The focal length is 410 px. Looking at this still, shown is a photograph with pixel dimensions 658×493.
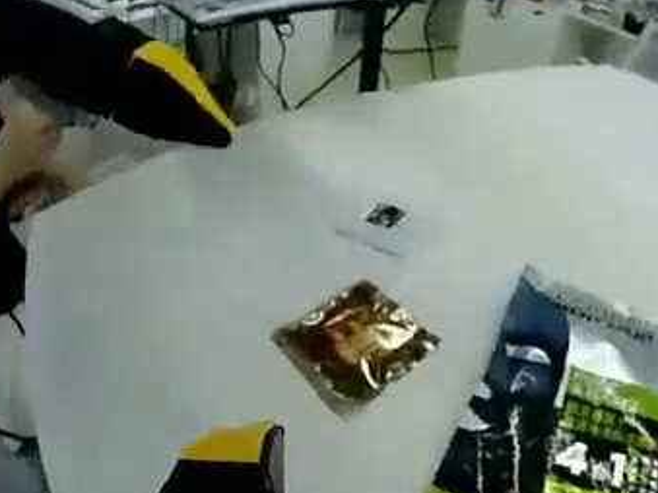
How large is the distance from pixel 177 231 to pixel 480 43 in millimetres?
2768

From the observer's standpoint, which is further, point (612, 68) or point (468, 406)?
point (612, 68)

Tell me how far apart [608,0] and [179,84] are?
4936mm

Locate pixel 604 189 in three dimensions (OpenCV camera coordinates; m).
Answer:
(0.248, -0.055, 0.312)

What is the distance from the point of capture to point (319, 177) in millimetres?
336

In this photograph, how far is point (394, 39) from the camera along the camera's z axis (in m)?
3.29

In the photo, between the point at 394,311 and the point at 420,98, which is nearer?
the point at 394,311

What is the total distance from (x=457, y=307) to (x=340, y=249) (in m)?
0.08

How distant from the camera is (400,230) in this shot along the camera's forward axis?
27.6cm

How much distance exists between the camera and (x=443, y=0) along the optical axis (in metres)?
2.87

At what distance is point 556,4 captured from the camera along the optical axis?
1.94 metres

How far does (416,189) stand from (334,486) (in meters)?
0.23

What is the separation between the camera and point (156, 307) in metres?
0.23

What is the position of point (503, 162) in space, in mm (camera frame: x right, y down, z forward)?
(159, -80, 350)

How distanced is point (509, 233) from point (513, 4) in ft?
8.47

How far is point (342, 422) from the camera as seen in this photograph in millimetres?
173

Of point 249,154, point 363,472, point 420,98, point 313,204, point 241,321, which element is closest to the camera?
point 363,472

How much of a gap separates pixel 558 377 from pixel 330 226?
0.574 feet

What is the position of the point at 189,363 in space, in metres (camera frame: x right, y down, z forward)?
(-0.077, 0.059, 0.203)

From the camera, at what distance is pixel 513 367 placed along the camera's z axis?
18.1 cm

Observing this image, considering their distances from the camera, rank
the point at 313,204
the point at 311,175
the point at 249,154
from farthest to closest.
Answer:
the point at 249,154 → the point at 311,175 → the point at 313,204

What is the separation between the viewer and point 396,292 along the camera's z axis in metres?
0.23

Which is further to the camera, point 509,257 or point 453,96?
point 453,96
